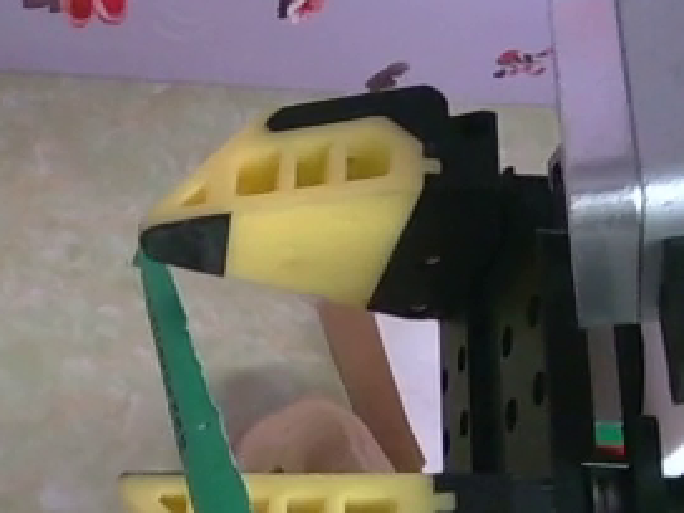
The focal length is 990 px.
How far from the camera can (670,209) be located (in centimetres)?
13.4

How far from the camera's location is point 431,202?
208 mm

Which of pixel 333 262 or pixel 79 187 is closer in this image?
pixel 333 262

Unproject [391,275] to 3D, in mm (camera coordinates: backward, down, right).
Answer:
(-230, 5, 11)

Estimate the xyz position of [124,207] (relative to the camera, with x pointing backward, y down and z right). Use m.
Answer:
(-0.678, -0.033, -0.150)

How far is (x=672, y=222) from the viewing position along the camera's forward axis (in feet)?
0.441

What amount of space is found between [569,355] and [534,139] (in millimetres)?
802

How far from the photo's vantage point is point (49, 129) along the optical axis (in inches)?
26.72

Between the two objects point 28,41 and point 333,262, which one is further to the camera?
point 28,41

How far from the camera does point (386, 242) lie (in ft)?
0.717

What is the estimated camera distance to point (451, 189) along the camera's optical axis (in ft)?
0.673

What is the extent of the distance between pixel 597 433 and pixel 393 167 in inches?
2.66

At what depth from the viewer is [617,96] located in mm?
140

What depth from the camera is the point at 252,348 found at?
67.0cm

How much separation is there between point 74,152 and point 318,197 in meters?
0.507

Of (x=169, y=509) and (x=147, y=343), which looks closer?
(x=169, y=509)

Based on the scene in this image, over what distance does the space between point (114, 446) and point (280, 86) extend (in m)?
0.356
